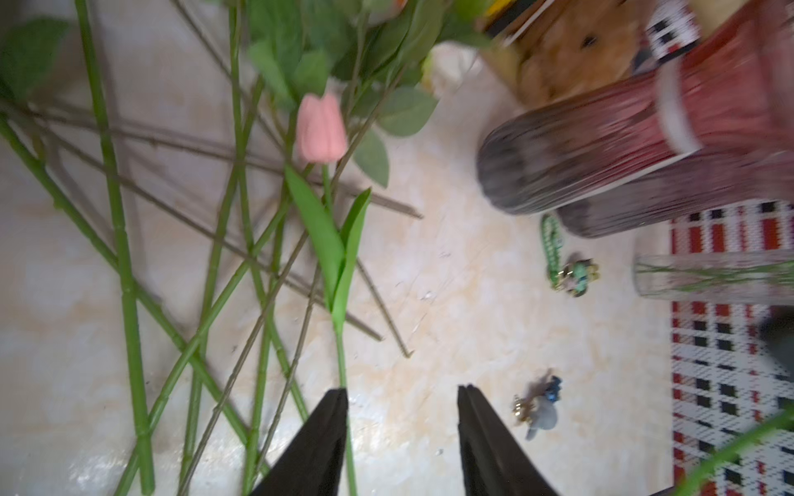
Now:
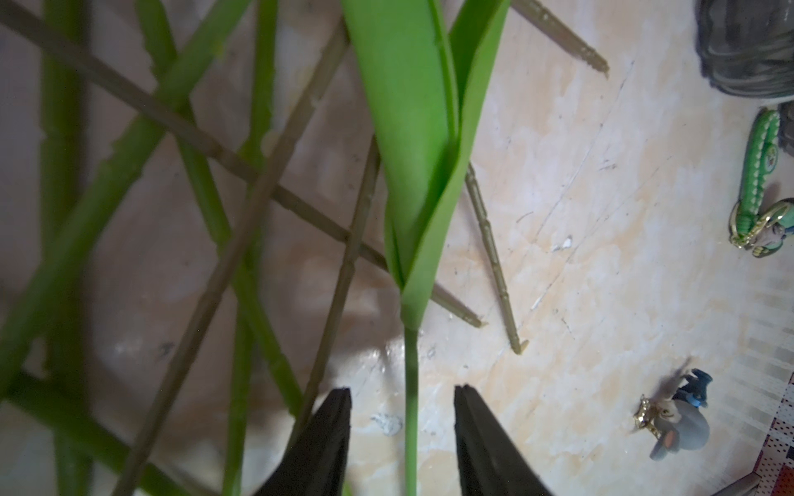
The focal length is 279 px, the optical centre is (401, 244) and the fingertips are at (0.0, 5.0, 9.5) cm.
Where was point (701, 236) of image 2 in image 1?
[526, 286]
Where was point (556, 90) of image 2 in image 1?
[406, 226]
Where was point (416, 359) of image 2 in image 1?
[344, 358]
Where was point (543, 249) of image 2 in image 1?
[413, 299]
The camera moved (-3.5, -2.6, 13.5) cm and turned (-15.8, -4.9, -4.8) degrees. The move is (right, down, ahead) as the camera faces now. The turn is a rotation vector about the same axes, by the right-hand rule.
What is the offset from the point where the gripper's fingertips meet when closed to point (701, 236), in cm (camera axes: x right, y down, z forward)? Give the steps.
In image 1: (526, 286)
Lens distortion: small
With the camera's turn undone = (526, 286) rotated by (15.8, 4.9, 4.8) degrees = (554, 220)
Shift in x = 554 - 701 = -147 px
Pixels from centre = 554 - 401 = 153 px
Depth = (focal length × move right - pixels from centre × move ahead) / shift = (279 × (-3.5) - 153 × 13.5) / (-147) = (-976.5 - 2065.5) / (-147) = -3042 / (-147) = 20.7 cm
Right of the camera = (x - centre x) × depth / focal length = (701 - 401) × 20.7 / 279 = 22.3 cm
Down from the camera = (y - centre y) × depth / focal length = (236 - 244) × 20.7 / 279 = -0.6 cm
Offset = (right, down, depth) - fingertips = (22.3, -0.6, 20.7) - (0.0, 5.0, 9.5) = (22.3, -5.6, 11.2) cm
Between the fingers? no
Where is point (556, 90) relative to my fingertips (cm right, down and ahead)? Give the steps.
In image 1: (406, 226)
Lens distortion: small
With the camera's turn undone = (406, 226) rotated by (15.8, 4.9, 4.8) degrees = (436, 147)
Shift in x = 436 - 556 = -120 px
Pixels from centre = 436 - 401 = 35 px
Depth = (focal length × move right - pixels from centre × move ahead) / shift = (279 × (-3.5) - 35 × 13.5) / (-120) = (-976.5 - 472.5) / (-120) = -1449 / (-120) = 12.1 cm
Right of the camera ≈ 6.7 cm
Down from the camera ≈ -6.3 cm
Offset = (right, down, depth) - fingertips = (6.7, -6.3, 12.1) - (0.0, 5.0, 9.5) = (6.7, -11.3, 2.6) cm
Between the fingers? no
